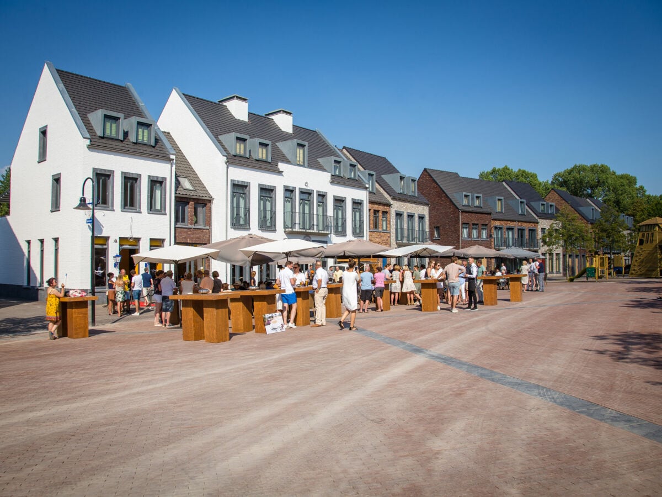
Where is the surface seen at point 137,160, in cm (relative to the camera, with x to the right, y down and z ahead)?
(-929, -421, 2623)

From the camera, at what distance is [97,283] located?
24438 millimetres

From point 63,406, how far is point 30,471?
2.28 m

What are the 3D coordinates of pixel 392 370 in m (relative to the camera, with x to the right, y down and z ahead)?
(0.99, 1.97, 8.84)

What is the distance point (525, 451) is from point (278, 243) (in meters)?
13.1

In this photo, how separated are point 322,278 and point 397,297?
9122 millimetres

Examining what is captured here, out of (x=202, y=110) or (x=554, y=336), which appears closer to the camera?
(x=554, y=336)

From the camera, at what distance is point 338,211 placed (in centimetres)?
3825

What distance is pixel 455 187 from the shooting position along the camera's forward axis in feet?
175

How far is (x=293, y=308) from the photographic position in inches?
607

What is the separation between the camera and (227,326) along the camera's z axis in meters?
12.8

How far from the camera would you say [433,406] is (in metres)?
6.67

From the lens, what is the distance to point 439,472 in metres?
4.62

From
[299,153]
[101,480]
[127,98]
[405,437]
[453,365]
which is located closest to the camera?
[101,480]

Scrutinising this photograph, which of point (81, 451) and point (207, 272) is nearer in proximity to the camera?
point (81, 451)

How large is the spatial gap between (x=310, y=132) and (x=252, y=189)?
1121 centimetres

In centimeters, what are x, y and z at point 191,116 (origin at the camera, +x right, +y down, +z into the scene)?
(-823, -778, 3225)

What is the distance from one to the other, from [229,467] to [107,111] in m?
24.1

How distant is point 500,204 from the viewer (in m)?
58.2

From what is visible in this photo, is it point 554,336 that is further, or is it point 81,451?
point 554,336

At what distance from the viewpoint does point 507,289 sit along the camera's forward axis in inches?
1361

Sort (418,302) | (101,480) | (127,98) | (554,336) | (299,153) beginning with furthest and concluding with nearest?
(299,153), (127,98), (418,302), (554,336), (101,480)

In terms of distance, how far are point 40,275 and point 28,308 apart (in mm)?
5084
